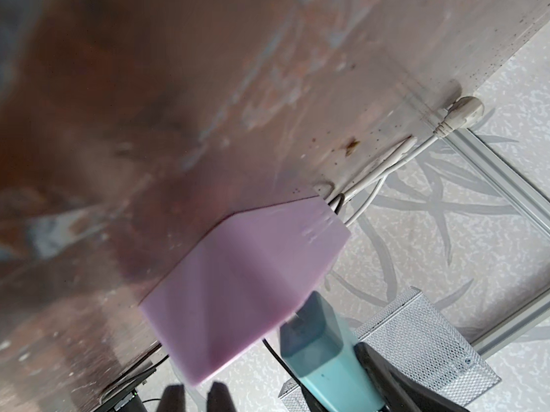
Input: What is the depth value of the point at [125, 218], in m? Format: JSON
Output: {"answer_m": 0.049}
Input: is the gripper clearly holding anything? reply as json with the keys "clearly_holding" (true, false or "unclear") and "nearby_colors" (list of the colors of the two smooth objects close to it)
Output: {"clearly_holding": "unclear", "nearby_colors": ["light purple", "teal"]}
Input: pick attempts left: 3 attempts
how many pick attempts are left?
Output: there are 3 attempts left.
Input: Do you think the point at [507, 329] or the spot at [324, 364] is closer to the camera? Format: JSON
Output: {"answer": "spot at [324, 364]"}
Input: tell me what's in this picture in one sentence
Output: a tilted close-up of a shiny reddish-brown surface with a light purple boxy object, a teal object, white cords and a metal mesh basket against patterned pale wallpaper.
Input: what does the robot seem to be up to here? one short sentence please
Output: it seems to be reaching in among some objects on or near a table, but the exact task isn't clear.
